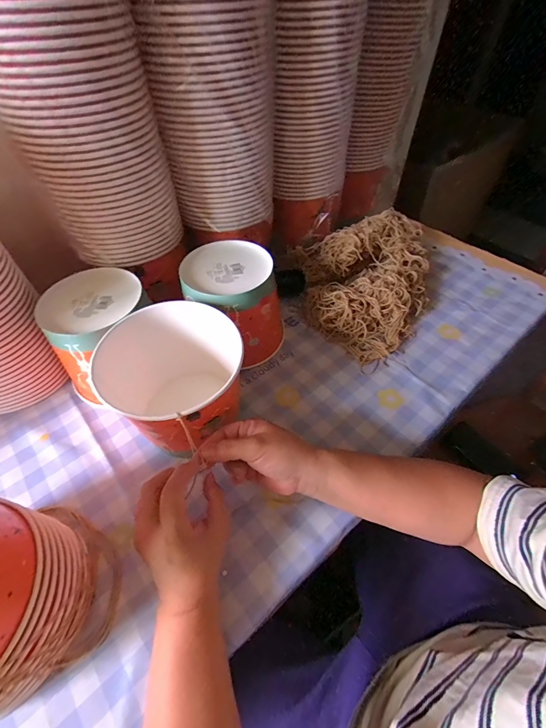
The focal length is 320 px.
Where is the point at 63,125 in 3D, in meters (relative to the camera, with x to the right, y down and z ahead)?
(-0.215, -0.244, 0.332)

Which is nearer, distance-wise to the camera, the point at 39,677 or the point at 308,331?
the point at 39,677

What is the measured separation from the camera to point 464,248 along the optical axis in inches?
28.44

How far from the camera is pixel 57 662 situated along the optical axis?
29.5cm

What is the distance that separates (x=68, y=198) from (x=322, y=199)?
41.5 cm

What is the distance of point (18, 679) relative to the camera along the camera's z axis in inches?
9.92

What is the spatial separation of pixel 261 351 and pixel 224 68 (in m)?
0.347

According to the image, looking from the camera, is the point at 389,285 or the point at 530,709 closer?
the point at 530,709

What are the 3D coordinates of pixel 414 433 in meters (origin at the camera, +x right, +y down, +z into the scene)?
(0.192, 0.095, 0.439)

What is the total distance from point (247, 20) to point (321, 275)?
0.340m

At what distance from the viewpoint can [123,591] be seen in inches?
13.04

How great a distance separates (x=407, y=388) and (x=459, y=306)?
23.1 cm

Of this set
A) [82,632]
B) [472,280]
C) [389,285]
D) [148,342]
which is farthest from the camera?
[472,280]

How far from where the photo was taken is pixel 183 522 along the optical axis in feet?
0.910

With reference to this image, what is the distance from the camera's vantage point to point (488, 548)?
32.3cm

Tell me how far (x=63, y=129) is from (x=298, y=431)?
433mm

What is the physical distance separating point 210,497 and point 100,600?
0.517ft

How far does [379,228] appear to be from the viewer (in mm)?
624

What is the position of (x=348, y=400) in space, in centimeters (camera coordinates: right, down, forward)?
(11.0, 5.3, 47.3)

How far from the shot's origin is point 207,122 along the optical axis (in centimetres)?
40.5

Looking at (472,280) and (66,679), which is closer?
(66,679)

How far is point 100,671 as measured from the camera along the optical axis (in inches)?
11.60

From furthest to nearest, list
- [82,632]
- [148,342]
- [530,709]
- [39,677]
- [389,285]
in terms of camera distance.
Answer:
1. [389,285]
2. [148,342]
3. [82,632]
4. [39,677]
5. [530,709]
